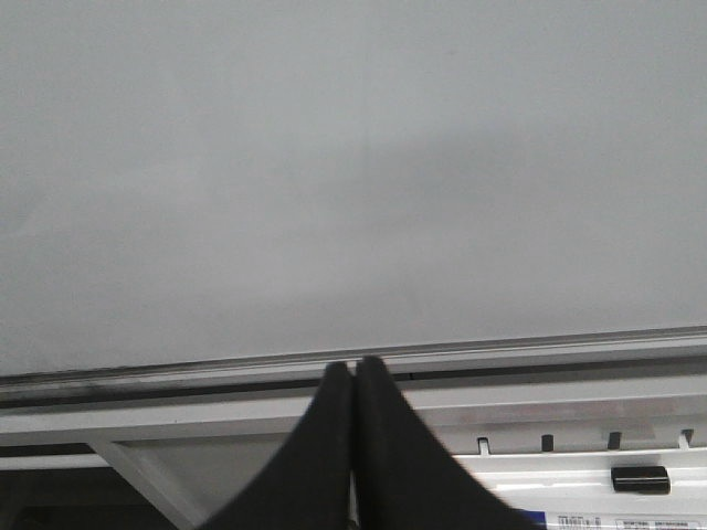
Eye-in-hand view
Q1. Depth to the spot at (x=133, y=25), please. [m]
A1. 0.182 metres

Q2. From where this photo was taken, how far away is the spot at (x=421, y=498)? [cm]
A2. 6.6 centimetres

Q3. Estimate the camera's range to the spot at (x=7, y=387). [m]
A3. 0.342 metres

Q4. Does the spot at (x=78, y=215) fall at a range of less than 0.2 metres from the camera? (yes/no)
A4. No

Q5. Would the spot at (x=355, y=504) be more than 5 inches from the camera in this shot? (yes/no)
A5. No

